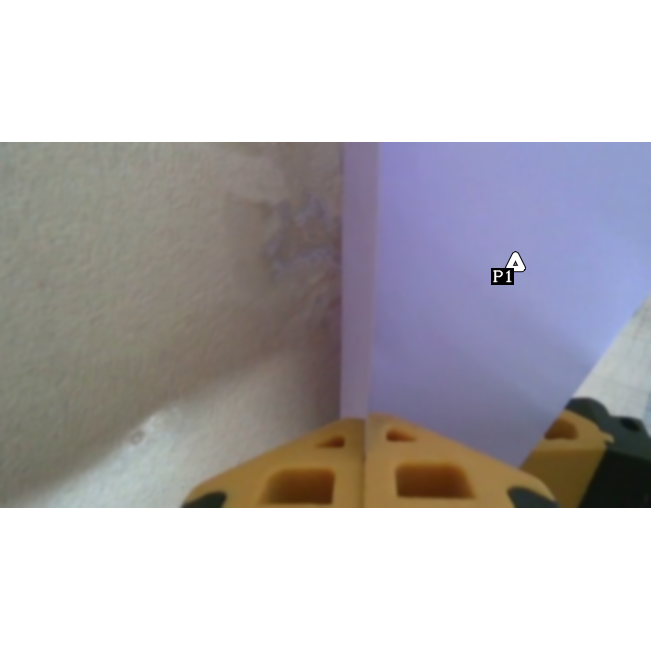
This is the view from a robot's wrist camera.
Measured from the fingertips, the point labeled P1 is five centimetres away.
